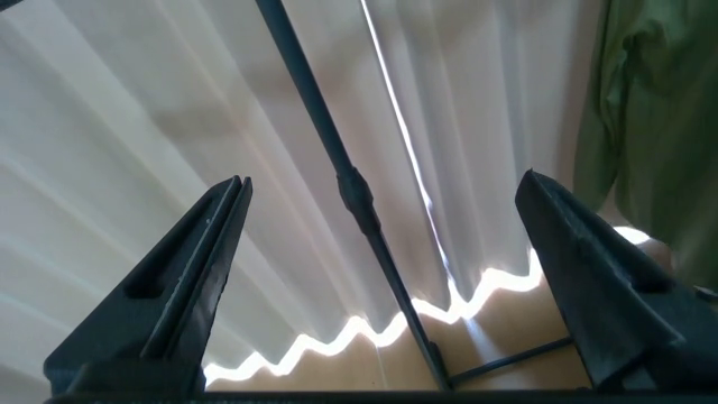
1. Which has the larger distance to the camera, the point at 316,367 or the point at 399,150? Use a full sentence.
Out of the point at 316,367 and the point at 399,150, the one further from the camera is the point at 316,367.
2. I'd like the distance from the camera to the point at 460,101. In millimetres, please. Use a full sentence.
Seen from the camera, the point at 460,101 lies at a depth of 621 mm.
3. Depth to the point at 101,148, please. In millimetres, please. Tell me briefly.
The camera depth at the point at 101,148 is 588 mm.
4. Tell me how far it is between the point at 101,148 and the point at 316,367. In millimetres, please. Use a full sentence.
The distance from the point at 101,148 to the point at 316,367 is 861 mm.
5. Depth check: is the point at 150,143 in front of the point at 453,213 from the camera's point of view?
Yep.
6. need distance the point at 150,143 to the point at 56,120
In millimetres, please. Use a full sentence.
Measured point to point, the point at 150,143 and the point at 56,120 are 135 mm apart.
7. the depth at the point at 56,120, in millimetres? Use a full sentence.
Measured from the camera, the point at 56,120 is 557 mm away.
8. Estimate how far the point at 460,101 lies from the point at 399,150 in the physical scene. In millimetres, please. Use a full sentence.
The estimated distance from the point at 460,101 to the point at 399,150 is 136 mm.
